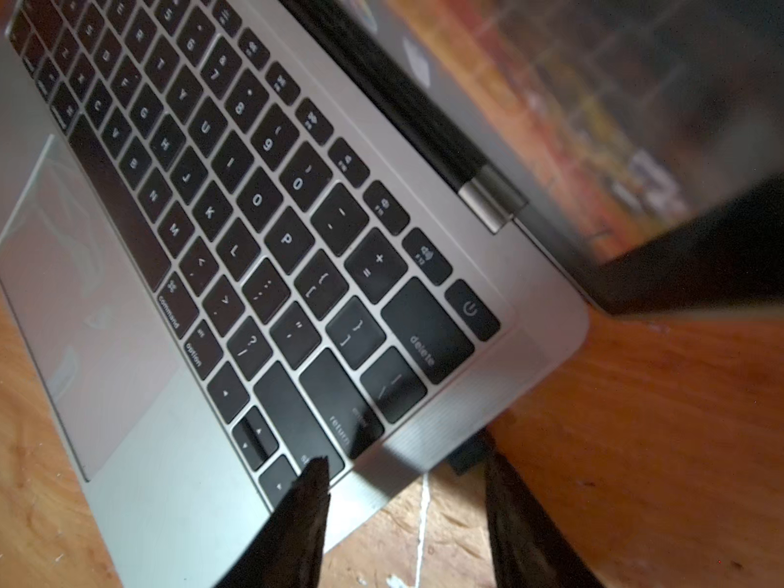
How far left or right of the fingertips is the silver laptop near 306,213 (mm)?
Left 36 mm

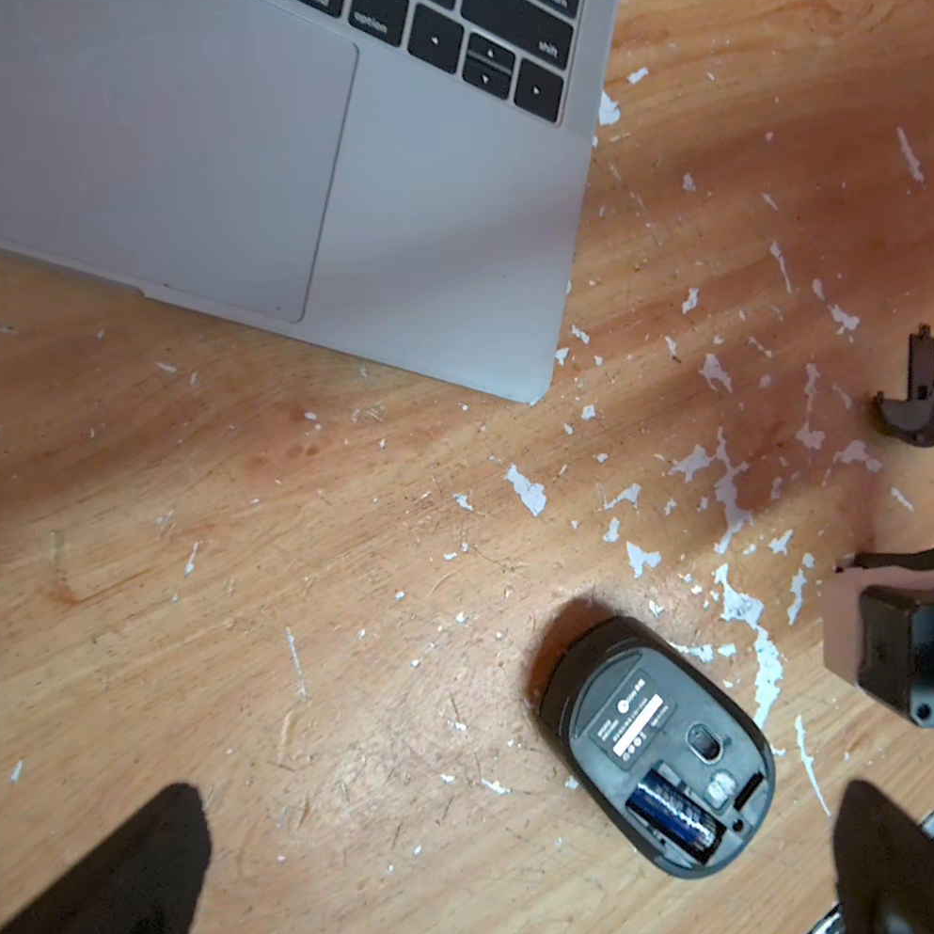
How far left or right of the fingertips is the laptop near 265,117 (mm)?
Left 74 mm

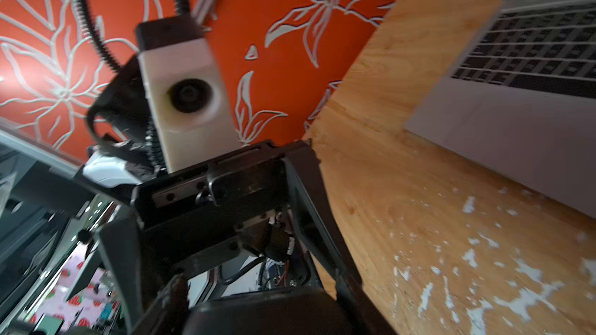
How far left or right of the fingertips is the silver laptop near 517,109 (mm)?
Right 295 mm

